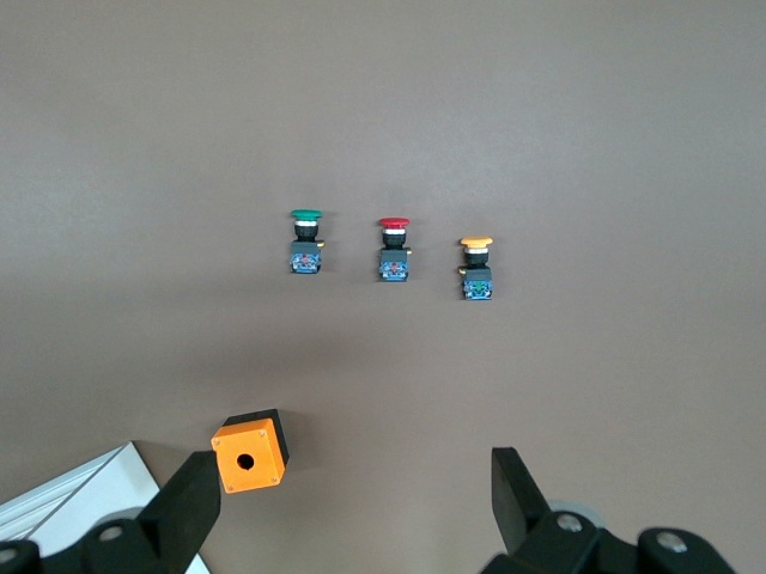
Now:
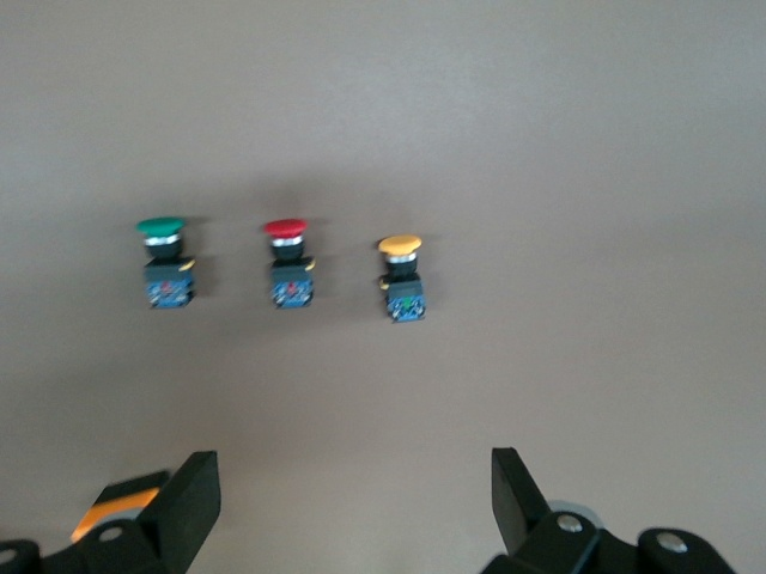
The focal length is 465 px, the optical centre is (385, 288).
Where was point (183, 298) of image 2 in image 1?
[315, 268]
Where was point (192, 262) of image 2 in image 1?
[323, 243]
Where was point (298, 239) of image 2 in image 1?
[403, 231]
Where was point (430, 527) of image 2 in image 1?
[480, 489]
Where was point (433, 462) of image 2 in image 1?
[488, 427]
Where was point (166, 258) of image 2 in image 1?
[307, 237]
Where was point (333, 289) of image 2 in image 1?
[422, 274]
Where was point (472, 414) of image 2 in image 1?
[522, 388]
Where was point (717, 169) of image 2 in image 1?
[726, 203]
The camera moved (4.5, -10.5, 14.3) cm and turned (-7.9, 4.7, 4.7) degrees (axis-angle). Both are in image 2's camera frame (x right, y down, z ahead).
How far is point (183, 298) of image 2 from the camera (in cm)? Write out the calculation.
Match in image 1: (315, 268)
Lens distortion: small
Without the rotation = (315, 268) rotated by (7.9, -4.7, -4.7) degrees = (270, 210)
Parallax in y = 210 − 298 = -88 px
Pixels from centre = 210 − 288 = -78 px
Depth = (focal length × move down − pixels from centre × move ahead) / parallax = (465 × (-10.5) − (-78) × 14.3) / (-88) = (-4882.5 − (-1115.4)) / (-88) = -3767.1 / (-88) = 42.8 cm
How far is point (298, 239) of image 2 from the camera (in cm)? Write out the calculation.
Match in image 1: (403, 231)
Lens distortion: small
Without the rotation = (403, 231) rotated by (7.9, -4.7, -4.7) degrees = (357, 165)
Parallax in y = 165 − 239 = -74 px
Pixels from centre = 165 − 288 = -123 px
Depth = (focal length × move down − pixels from centre × move ahead) / parallax = (465 × (-10.5) − (-123) × 14.3) / (-74) = (-4882.5 − (-1758.9)) / (-74) = -3123.6 / (-74) = 42.2 cm
